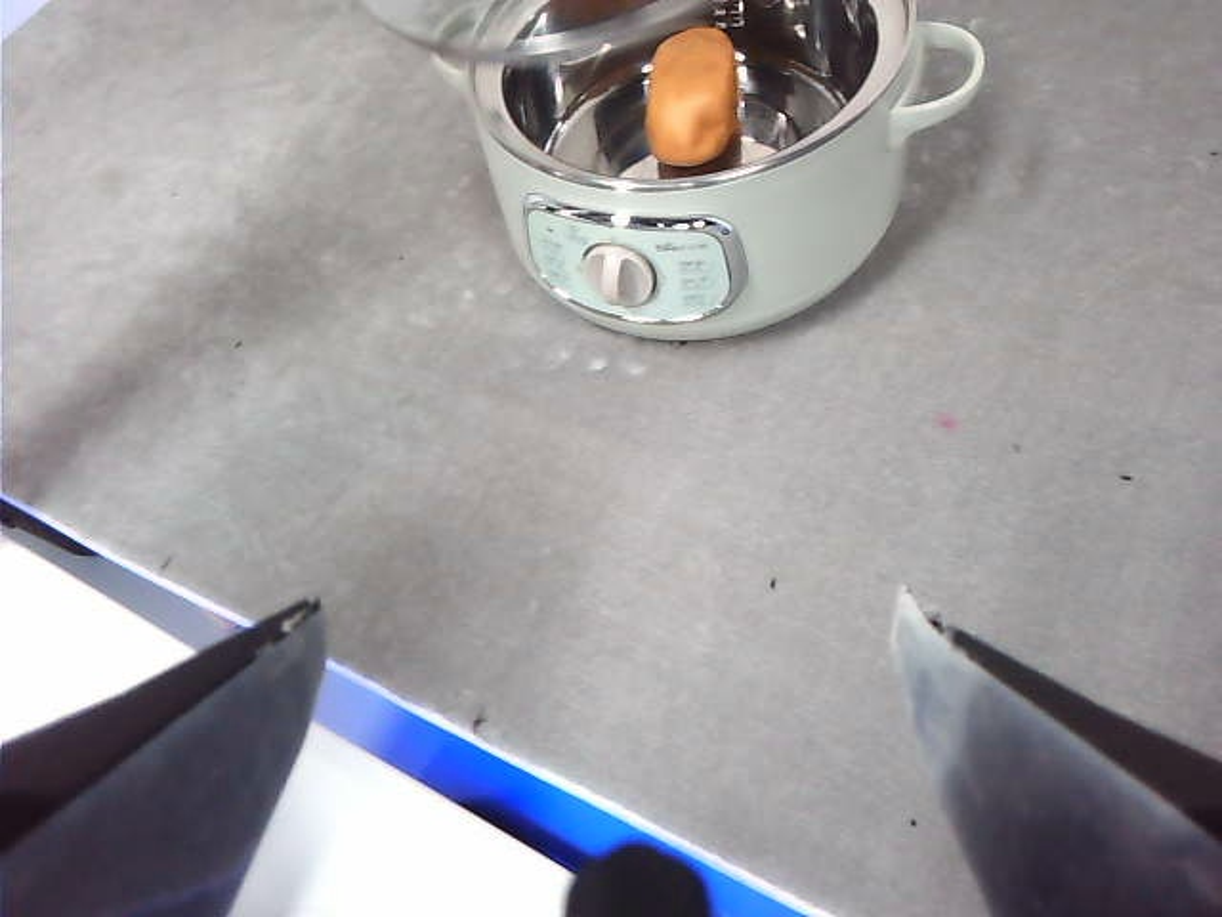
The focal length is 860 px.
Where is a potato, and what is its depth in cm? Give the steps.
Position in the image: (695, 94)
Edge pixels: (647, 99), (738, 96)
Span in the image = sqrt((738 - 647)**2 + (99 - 96)**2) = 91 px
Physical span ~ 5.3 cm
Depth = focal length * physical span / span in the image = 860 * 5.3 / 91 = 50.1 cm
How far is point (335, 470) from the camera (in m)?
0.516
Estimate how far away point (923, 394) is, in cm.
48.1
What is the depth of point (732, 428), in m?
0.489
